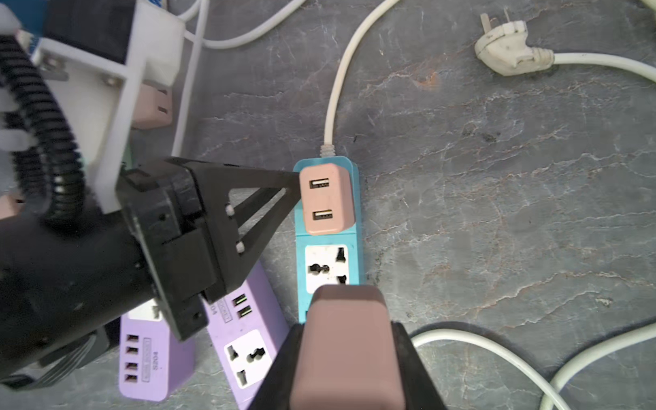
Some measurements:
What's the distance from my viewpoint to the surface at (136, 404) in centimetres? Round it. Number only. 29
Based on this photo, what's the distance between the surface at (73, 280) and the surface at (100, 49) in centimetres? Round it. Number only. 9
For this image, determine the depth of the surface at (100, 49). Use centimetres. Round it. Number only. 11
